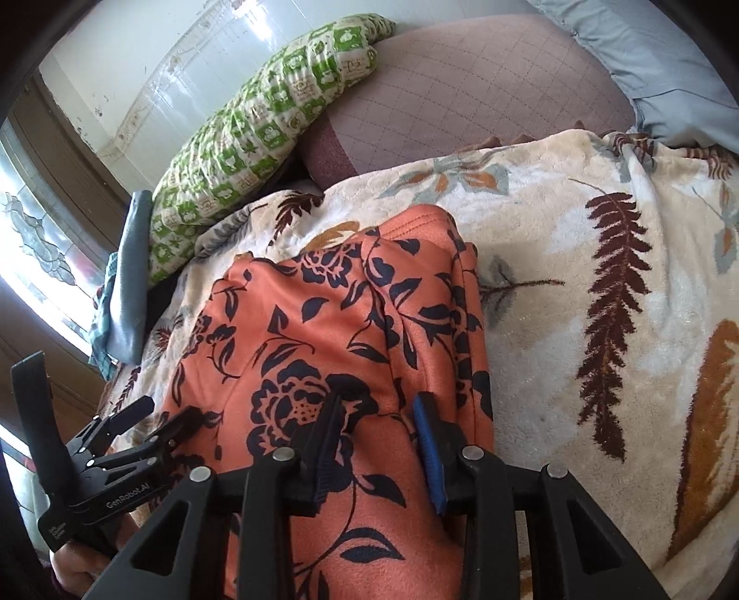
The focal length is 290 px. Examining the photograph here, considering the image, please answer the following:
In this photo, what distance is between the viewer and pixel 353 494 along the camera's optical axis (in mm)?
96

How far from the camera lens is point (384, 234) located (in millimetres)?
191

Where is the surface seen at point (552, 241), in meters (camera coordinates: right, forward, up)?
(0.137, 0.181, 0.064)

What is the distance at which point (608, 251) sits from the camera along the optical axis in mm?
152

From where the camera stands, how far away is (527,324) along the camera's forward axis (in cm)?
16.0

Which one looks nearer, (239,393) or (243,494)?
(243,494)

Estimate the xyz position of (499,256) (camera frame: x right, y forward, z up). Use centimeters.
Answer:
(9.4, 19.6, 5.1)

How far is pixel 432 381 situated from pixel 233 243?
0.426 m

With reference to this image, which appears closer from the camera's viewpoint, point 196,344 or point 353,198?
point 196,344

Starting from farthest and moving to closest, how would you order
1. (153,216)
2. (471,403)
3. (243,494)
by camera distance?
(153,216) > (471,403) > (243,494)

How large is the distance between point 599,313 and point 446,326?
0.359 feet

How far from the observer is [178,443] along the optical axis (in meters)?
0.154

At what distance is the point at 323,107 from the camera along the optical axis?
310 millimetres

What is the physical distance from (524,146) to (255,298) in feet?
1.112

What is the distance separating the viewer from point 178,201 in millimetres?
363

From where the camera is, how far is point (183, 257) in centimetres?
44.4

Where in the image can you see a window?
[33,259]
